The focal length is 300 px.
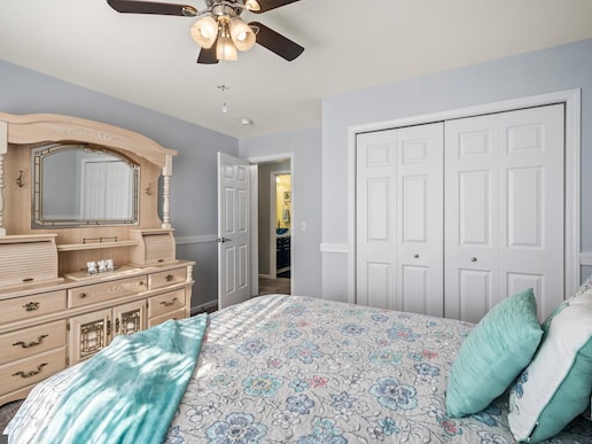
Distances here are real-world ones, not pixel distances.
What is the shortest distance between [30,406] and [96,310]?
5.06 ft

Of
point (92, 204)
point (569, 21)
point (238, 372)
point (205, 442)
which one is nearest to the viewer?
point (205, 442)

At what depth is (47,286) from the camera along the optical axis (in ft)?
7.13

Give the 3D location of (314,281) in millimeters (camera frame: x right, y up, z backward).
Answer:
(271, -841, -4254)

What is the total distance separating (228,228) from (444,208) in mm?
2616

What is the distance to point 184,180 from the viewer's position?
3790 millimetres

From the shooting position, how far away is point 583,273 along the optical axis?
83.6 inches

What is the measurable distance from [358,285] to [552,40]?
7.95ft

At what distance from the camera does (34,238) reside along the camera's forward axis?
223 cm

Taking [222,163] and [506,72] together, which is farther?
[222,163]

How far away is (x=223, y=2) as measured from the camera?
1468 mm

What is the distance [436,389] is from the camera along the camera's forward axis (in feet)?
3.42

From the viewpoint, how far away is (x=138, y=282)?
274 centimetres

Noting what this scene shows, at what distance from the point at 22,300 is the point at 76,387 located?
1.56 metres

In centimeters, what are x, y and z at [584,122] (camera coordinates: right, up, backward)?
(203, 71, -208)

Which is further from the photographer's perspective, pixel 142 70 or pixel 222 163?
pixel 222 163

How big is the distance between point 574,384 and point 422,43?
85.1 inches

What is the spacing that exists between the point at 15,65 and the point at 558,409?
3.75m

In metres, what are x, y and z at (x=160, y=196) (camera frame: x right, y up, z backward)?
(-1.59, 0.30, -3.49)

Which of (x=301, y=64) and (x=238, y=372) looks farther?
(x=301, y=64)

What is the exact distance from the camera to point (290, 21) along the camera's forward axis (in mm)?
1841

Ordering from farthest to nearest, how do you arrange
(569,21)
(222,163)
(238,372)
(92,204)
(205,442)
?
(222,163)
(92,204)
(569,21)
(238,372)
(205,442)

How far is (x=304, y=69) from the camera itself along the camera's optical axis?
8.05 ft
